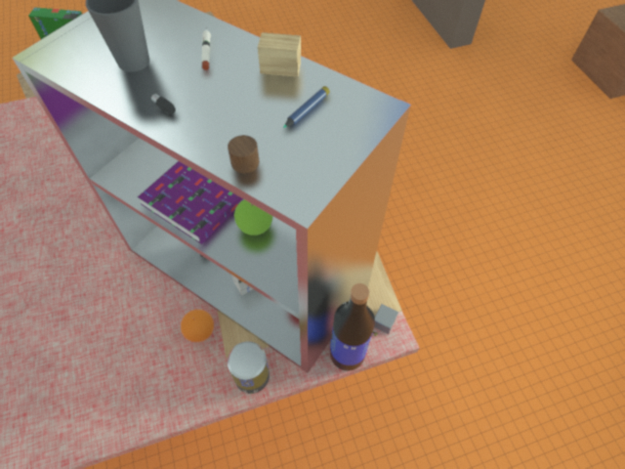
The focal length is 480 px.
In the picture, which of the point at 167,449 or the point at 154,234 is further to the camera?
the point at 167,449

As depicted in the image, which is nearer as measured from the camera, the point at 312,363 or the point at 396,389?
the point at 312,363

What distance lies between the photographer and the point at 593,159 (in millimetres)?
2265

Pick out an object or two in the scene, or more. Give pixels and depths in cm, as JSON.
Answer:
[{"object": "cylinder", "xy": [243, 153], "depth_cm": 56.3}, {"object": "plug", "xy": [163, 104], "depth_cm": 63.2}, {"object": "marker", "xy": [307, 106], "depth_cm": 63.6}, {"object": "block", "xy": [279, 54], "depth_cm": 65.8}]

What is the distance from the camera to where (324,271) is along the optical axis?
0.704 m

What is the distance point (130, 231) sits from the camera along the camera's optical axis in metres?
1.106

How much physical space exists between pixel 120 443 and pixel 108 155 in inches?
22.06

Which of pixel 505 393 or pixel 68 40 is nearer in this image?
pixel 68 40

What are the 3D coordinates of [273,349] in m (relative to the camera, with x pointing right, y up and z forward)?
(-0.083, -0.247, 1.027)

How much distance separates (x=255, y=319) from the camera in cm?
105.2

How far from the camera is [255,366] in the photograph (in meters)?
0.901

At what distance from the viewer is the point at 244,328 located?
1050mm

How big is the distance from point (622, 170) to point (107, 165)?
226.3 cm

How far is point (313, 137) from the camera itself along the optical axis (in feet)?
2.040

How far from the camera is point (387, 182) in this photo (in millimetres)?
763

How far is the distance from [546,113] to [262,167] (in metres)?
2.290

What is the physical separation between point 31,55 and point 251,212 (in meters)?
0.401

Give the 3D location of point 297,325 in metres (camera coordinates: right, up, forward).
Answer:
(-0.033, -0.200, 1.044)
